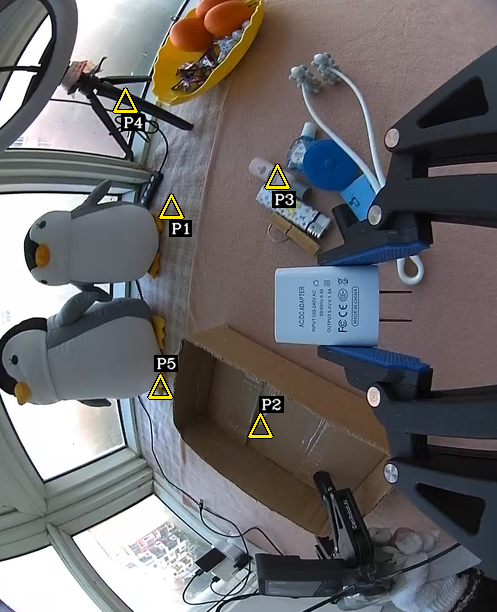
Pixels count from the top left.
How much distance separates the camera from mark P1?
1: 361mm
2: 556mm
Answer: 1
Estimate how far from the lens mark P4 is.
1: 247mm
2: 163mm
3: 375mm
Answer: 1
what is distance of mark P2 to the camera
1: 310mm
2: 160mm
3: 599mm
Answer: 1
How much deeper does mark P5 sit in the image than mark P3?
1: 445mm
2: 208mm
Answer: 2
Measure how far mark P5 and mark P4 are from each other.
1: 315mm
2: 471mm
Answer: 2
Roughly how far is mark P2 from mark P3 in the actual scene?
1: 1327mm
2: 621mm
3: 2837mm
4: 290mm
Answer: 4
